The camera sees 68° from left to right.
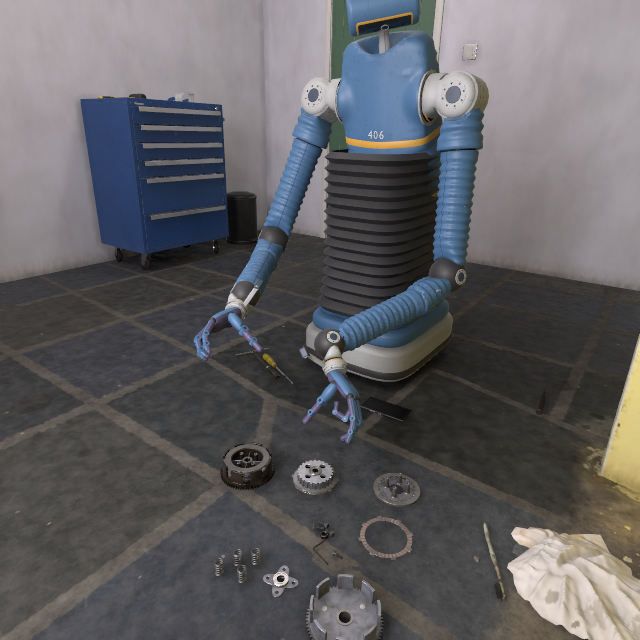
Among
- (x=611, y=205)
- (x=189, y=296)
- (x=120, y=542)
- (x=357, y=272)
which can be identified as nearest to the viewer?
(x=120, y=542)

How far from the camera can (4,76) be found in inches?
95.99

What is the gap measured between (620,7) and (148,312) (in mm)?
2843

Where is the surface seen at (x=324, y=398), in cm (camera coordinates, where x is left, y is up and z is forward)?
(-1.1, -19.9, 120.1)

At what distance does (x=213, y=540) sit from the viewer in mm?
1014

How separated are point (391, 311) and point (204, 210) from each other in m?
2.06

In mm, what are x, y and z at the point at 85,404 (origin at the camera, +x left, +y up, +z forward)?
(742, -267, 1504)

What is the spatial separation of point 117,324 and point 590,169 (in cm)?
267.4

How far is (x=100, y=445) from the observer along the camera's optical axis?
131.1cm

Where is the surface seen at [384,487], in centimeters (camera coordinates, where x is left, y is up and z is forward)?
(-15.9, -41.3, 117.1)

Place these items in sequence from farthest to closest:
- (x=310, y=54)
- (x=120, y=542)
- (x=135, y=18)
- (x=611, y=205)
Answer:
1. (x=310, y=54)
2. (x=135, y=18)
3. (x=611, y=205)
4. (x=120, y=542)

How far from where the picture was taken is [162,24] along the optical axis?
3059 millimetres

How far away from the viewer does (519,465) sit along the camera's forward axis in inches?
49.83

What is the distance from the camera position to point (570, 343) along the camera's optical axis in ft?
6.64

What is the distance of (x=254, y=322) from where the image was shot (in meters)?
2.18

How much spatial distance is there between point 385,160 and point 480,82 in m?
0.33

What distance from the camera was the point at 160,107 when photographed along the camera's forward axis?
2.68 meters

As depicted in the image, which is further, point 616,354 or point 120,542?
point 616,354

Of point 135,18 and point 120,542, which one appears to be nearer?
point 120,542

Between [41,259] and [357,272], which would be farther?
[41,259]

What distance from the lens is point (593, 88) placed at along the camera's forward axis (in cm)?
260.3

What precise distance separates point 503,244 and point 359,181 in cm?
197.8

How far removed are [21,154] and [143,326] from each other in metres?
1.34
